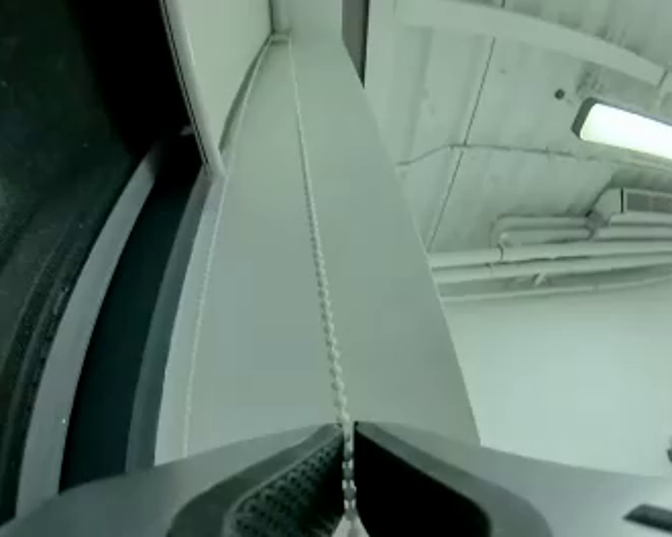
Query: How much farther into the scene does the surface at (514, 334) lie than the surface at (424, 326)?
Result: 184.1 centimeters.
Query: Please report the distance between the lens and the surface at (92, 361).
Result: 19.4 centimeters.
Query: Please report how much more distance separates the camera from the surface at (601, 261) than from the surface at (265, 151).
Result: 155.9 centimeters.
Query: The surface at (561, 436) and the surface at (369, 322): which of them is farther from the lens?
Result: The surface at (561, 436).
